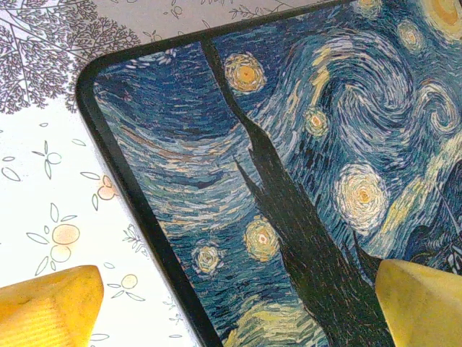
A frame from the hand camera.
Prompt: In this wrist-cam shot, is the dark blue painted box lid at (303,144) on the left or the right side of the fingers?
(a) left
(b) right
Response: (b)

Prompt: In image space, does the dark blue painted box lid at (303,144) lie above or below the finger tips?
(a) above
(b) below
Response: (a)

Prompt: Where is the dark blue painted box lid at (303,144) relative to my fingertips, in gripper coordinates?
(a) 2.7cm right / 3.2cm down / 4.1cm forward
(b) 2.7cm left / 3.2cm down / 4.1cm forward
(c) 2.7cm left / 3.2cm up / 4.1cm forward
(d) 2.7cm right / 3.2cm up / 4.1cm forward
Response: (d)

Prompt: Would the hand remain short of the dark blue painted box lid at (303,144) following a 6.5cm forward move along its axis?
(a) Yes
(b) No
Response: (b)

